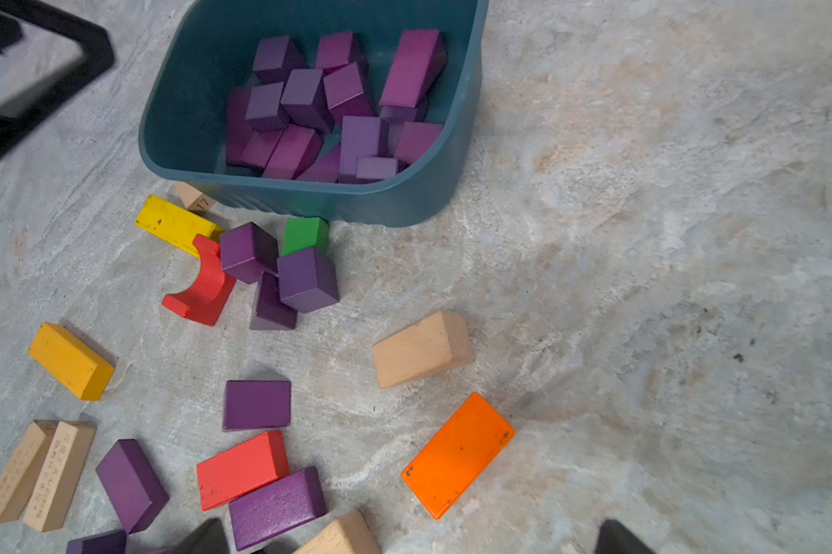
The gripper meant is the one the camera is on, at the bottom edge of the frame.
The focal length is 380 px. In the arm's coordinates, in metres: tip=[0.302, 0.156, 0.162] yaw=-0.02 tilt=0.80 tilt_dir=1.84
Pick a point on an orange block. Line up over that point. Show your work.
Orange block: at (459, 454)
Spot straight below the gripper: (489, 485)
Gap right in the picture: about -0.013 m
Gap up in the picture: about 0.018 m
Picture right, in the arm's axes = (cos(yaw), sin(yaw)) = (cos(-0.02), sin(-0.02)) = (1.000, -0.020)
Picture up, in the arm's axes = (-sin(yaw), cos(yaw)) = (0.020, 1.000)
Move = gap right * picture right + gap up * picture up = -0.013 * (1.000, -0.020) + 0.018 * (0.020, 1.000) = (-0.013, 0.018) m
Target = tip + move = (0.302, 0.156) + (-0.013, 0.018) = (0.289, 0.174) m
Length of the move = sqrt((-0.013)^2 + 0.018^2) = 0.022 m
Lined up to begin with (within 0.02 m)? 0.022 >= 0.02, so no
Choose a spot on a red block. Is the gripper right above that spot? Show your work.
Red block: at (242, 470)
Spot straight below the gripper: (489, 485)
Gap right in the picture: about -0.168 m
Gap up in the picture: about 0.006 m
Picture right, in the arm's axes = (cos(yaw), sin(yaw)) = (cos(-0.02), sin(-0.02)) = (1.000, -0.020)
Picture up, in the arm's axes = (-sin(yaw), cos(yaw)) = (0.020, 1.000)
Move = gap right * picture right + gap up * picture up = -0.168 * (1.000, -0.020) + 0.006 * (0.020, 1.000) = (-0.168, 0.009) m
Target = tip + move = (0.302, 0.156) + (-0.168, 0.009) = (0.134, 0.165) m
Length of the move = sqrt((-0.168)^2 + 0.009^2) = 0.168 m
Lined up (within 0.02 m)? 0.168 >= 0.02, so no
